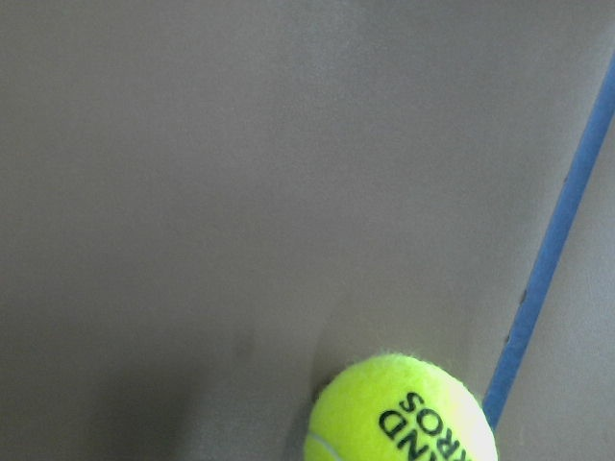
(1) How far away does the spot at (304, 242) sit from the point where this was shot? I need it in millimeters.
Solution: Maybe 191 millimeters.
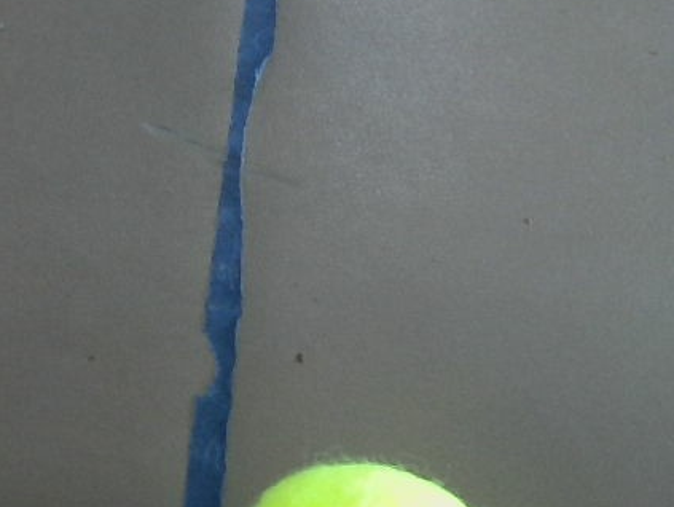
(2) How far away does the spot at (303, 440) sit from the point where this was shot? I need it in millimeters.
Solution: Maybe 194 millimeters.
